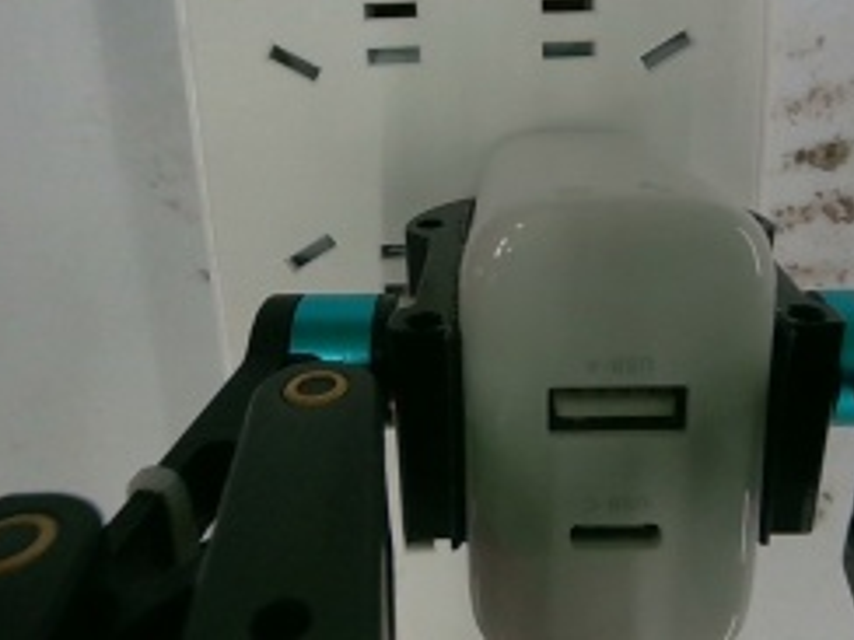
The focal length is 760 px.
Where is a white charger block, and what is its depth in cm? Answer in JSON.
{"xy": [621, 274], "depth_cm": 7.3}
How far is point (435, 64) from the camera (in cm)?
10.9
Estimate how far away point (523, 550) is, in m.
0.081
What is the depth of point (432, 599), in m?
0.153
